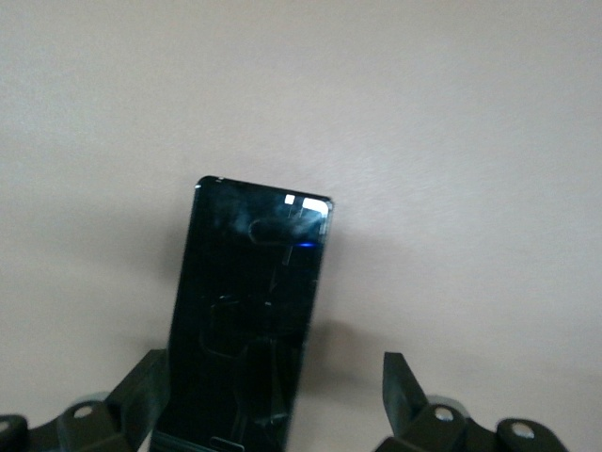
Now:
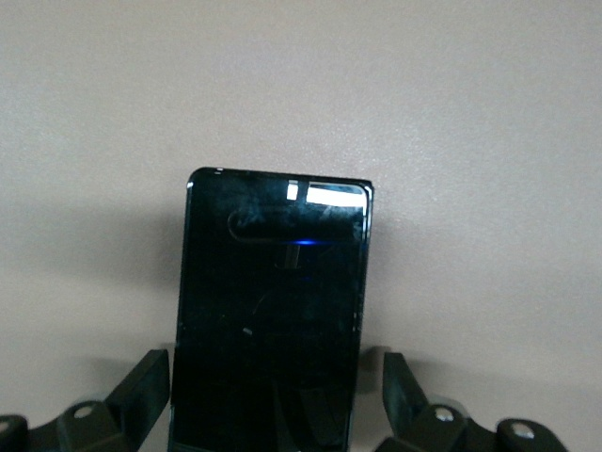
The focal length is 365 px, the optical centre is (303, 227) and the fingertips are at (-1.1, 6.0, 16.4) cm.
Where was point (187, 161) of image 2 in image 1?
[196, 169]
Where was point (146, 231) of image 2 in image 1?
[157, 224]
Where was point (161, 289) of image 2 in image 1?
[162, 277]
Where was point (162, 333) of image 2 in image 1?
[159, 313]
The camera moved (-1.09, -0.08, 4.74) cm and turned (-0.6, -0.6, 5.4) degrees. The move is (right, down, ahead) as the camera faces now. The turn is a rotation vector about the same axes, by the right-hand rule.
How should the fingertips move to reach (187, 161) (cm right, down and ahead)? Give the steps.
Same point in image 1: (196, 169)
Lens distortion: small
Without the rotation = (196, 169) rotated by (0.6, 0.6, -5.4) degrees = (195, 175)
Parallax in y = 175 - 161 = 14 px
Pixels from centre = 175 - 227 = -52 px
Depth = (focal length * move down - pixels from centre * move ahead) / parallax = (365 * (-0.08) - (-52) * 4.74) / 14 = (-29.2 - (-246.48)) / 14 = 217.28 / 14 = 15.5 cm
Right of the camera = (x - centre x) * depth / focal length = (187 - 303) * 15.5 / 365 = -4.9 cm
Down from the camera = (y - centre y) * depth / focal length = (161 - 227) * 15.5 / 365 = -2.8 cm
Offset = (right, down, depth) - fingertips = (-4.9, -2.8, 15.5) - (-1.1, 6.0, 16.4) = (-3.8, -8.8, -0.9) cm
Between the fingers? no
